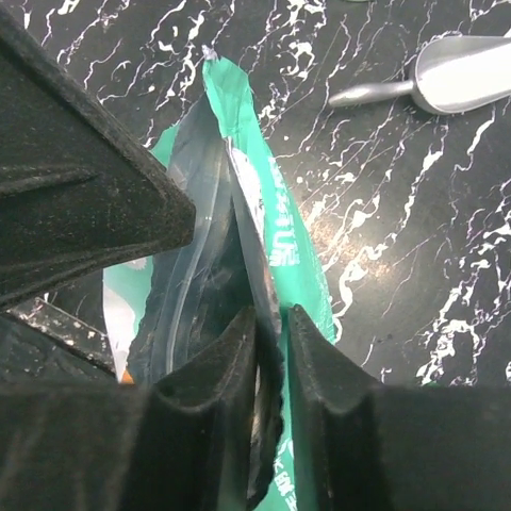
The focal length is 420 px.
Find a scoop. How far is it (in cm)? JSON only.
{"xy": [462, 73], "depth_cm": 45.2}
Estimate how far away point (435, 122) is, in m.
0.481
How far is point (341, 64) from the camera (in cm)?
46.9
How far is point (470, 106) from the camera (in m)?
0.460
